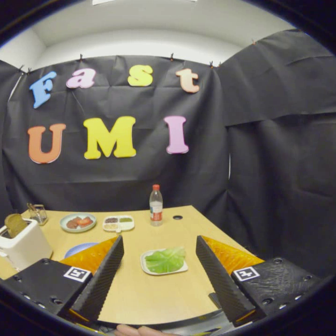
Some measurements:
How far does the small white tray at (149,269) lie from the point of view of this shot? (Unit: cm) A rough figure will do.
34 centimeters.
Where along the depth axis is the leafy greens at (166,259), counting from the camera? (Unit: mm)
382 millimeters.
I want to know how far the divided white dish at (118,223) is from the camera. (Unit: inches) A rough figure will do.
26 inches.
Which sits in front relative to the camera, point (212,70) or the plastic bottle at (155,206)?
The plastic bottle at (155,206).
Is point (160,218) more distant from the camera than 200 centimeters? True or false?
False.
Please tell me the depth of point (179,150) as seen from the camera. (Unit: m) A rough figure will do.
1.03 meters.
